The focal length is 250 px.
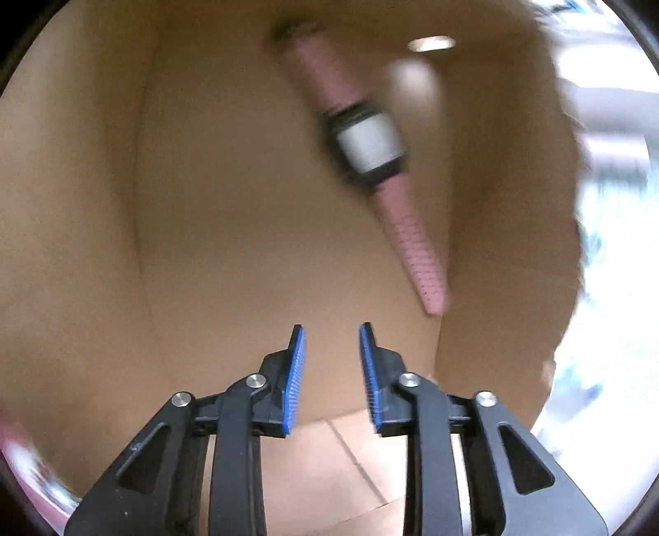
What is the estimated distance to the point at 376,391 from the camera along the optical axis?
0.069m

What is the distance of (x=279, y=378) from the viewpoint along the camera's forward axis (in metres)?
0.073

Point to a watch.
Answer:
[371, 144]

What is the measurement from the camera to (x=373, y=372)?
7.7 centimetres

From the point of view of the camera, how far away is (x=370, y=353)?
8.6 centimetres

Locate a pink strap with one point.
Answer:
(416,248)

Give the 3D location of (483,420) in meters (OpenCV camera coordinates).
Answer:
(0.041, 0.041, 0.053)

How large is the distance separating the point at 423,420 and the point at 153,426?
7.2 centimetres

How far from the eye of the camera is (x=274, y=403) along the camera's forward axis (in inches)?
2.43

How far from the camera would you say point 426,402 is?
0.198ft

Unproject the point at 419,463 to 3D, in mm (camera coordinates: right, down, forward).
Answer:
(18, 43, 42)

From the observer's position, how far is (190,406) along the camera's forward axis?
0.055 meters

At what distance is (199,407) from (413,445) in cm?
6.0

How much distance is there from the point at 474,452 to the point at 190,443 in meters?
0.078

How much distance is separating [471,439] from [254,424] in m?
0.061

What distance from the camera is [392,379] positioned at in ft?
0.240
